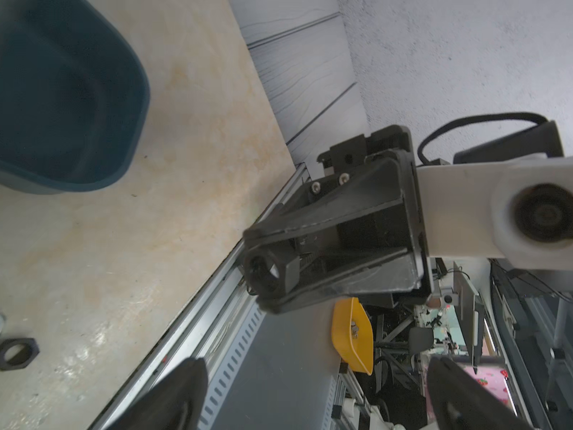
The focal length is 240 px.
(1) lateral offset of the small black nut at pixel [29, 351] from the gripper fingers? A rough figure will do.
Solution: Something like 9 inches to the left.
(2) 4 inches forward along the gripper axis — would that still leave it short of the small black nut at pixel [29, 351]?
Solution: No
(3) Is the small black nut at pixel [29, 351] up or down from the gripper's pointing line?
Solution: You'd move down.
